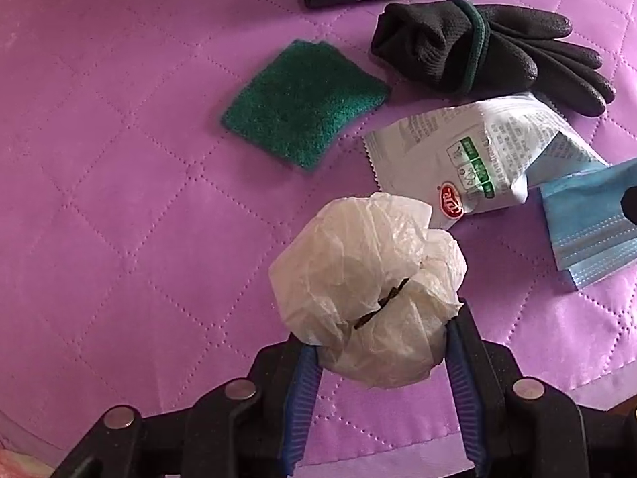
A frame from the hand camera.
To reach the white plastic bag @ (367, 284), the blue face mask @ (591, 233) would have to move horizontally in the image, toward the left.
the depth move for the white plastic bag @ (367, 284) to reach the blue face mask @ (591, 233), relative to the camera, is farther
